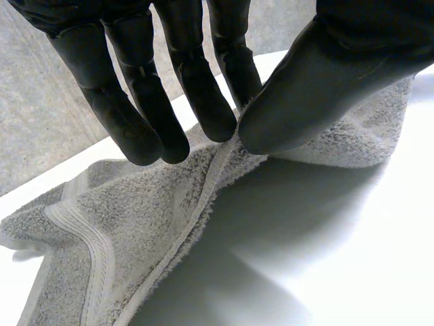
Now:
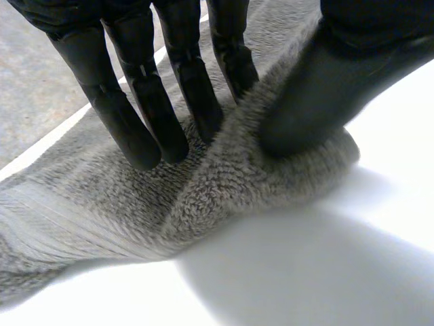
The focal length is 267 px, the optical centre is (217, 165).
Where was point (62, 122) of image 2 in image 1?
[56, 165]
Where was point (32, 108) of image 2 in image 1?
[32, 151]
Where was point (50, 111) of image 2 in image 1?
[47, 155]
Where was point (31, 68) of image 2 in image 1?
[39, 117]
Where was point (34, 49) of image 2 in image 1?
[45, 102]
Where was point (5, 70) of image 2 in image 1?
[16, 118]
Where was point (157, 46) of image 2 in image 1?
hidden
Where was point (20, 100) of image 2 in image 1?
[22, 143]
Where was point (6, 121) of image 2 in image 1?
[5, 160]
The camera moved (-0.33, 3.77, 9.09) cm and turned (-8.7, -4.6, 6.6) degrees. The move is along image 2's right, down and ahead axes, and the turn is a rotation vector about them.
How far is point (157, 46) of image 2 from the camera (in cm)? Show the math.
Same point in image 1: hidden, so can't triangulate
Estimated depth ~ 66.9 cm
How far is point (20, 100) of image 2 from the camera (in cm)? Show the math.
Same point in image 1: (22, 143)
Lens distortion: small
Corrected for the turn = (22, 143) rotated by (8.7, 4.6, -6.6) degrees = (47, 125)
Disparity in x = 47 - 20 = 27 px
Pixels from centre = 47 - 217 = -170 px
Depth = (focal length * move right - pixels from centre * move ahead) / disparity = (267 * (-0.33) - (-170) * 9.09) / 27 = (-88.11 - (-1545.3)) / 27 = 1457.19 / 27 = 54.0 cm
